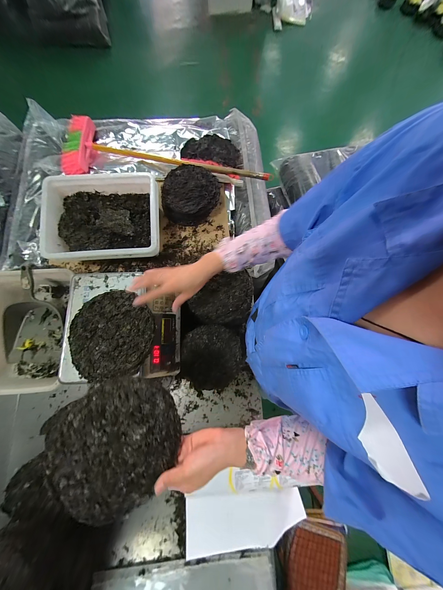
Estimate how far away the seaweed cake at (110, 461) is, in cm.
31.0
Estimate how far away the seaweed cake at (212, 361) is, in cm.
61.2
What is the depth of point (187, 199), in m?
0.689
